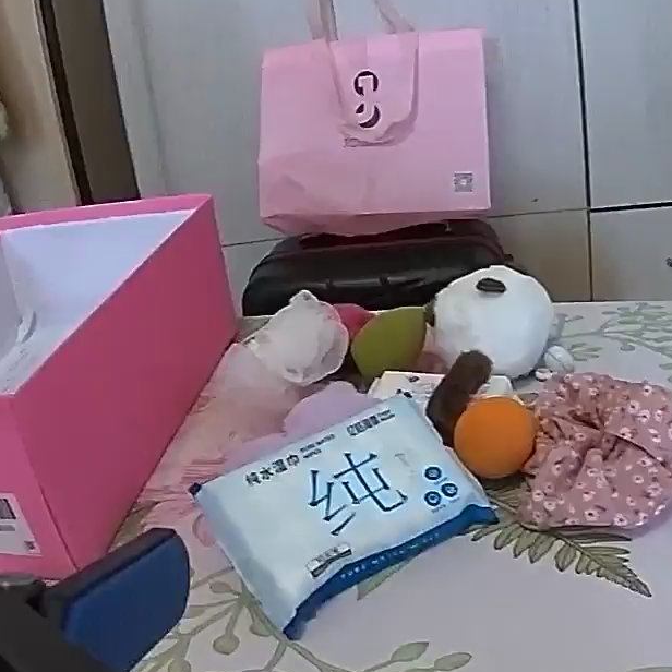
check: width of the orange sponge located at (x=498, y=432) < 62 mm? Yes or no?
Yes.

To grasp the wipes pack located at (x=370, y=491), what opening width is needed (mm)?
72 mm.

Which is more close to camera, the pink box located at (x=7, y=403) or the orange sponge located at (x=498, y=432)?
The pink box.

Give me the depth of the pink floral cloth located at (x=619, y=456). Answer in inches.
15.2 in.

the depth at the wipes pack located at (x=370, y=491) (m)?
0.374 m.

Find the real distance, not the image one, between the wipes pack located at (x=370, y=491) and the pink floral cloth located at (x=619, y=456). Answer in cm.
12.0 cm.

